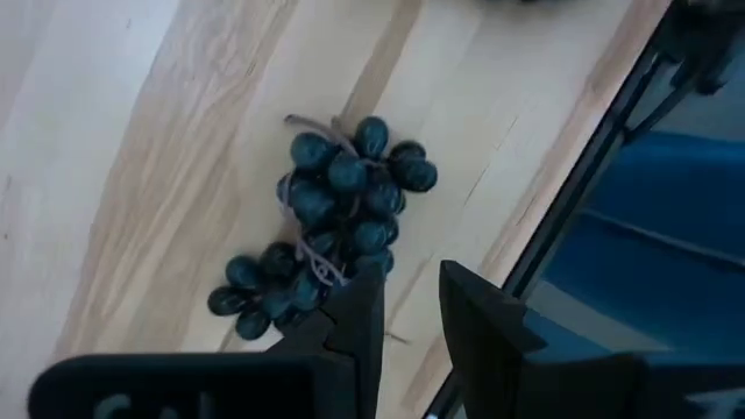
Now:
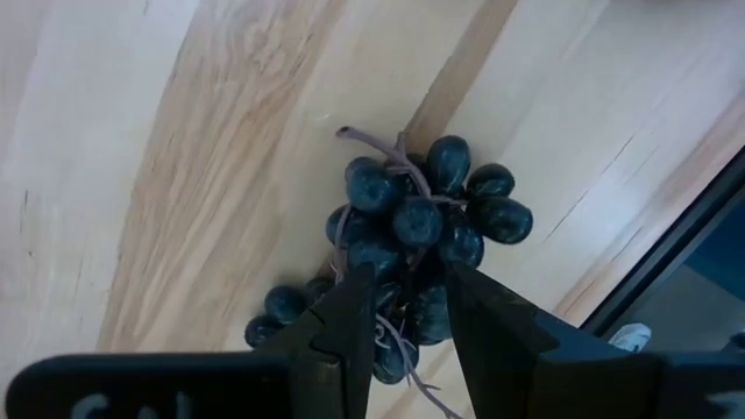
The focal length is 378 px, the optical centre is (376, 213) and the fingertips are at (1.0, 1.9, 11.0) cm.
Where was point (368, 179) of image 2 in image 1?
[308, 143]
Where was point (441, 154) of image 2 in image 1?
[366, 129]
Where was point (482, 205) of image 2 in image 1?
[399, 165]
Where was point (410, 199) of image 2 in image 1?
[340, 155]
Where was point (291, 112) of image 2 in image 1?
[247, 106]
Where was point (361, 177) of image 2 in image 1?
[302, 142]
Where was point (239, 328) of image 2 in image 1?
[203, 297]
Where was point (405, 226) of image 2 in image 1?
[337, 175]
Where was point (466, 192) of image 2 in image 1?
[387, 158]
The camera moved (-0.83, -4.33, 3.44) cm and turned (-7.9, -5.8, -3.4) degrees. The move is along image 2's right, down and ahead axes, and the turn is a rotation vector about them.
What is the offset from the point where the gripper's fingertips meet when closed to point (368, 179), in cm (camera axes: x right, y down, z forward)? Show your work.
In image 1: (308, 143)
Lens distortion: small
With the camera's turn undone = (308, 143) rotated by (7.9, 5.8, 3.4) degrees = (351, 86)
Shift in y = 86 - 179 = -93 px
Pixels from centre = 86 - 213 = -127 px
Depth = (focal length * move down - pixels from centre * move ahead) / shift = (378 * (-4.33) - (-127) * 3.44) / (-93) = (-1636.74 - (-436.88)) / (-93) = -1199.86 / (-93) = 12.9 cm
Right of the camera = (x - centre x) * depth / focal length = (368 - 376) * 12.9 / 378 = -0.3 cm
Down from the camera = (y - centre y) * depth / focal length = (179 - 213) * 12.9 / 378 = -1.2 cm
From the fingertips = (right, down, depth) - fingertips = (-0.3, -1.2, 12.9) - (1.0, 1.9, 11.0) = (-1.3, -3.1, 1.9) cm
Between the fingers? no
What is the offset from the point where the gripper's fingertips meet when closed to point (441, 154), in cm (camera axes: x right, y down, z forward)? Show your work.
In image 1: (366, 129)
Lens distortion: small
With the camera's turn undone = (366, 129) rotated by (7.9, 5.8, 3.4) degrees = (412, 73)
Shift in y = 73 - 154 = -81 px
Pixels from centre = 73 - 213 = -140 px
Depth = (focal length * move down - pixels from centre * move ahead) / shift = (378 * (-4.33) - (-140) * 3.44) / (-81) = (-1636.74 - (-481.6)) / (-81) = -1155.14 / (-81) = 14.3 cm
Right of the camera = (x - centre x) * depth / focal length = (441 - 376) * 14.3 / 378 = 2.5 cm
Down from the camera = (y - centre y) * depth / focal length = (154 - 213) * 14.3 / 378 = -2.2 cm
From the fingertips = (right, down, depth) - fingertips = (2.5, -2.2, 14.3) - (1.0, 1.9, 11.0) = (1.5, -4.1, 3.3) cm
Between the fingers? no
